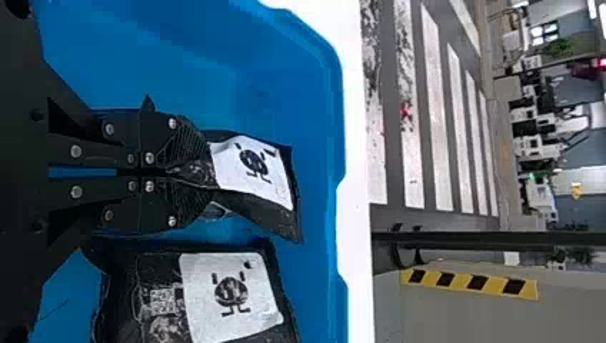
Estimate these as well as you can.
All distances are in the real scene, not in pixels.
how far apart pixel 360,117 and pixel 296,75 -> Looks like 0.6 feet.
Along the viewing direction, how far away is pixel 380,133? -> That's 7.3 feet.
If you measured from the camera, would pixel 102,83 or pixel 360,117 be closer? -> It's pixel 102,83.
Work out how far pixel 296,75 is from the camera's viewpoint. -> 0.9 feet.
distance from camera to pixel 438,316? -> I'd estimate 6.5 feet.
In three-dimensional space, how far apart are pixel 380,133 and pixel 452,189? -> It's about 5.5 feet.
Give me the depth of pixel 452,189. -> 11.2 feet, roughly.
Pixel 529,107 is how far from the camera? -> About 21.3 feet from the camera.
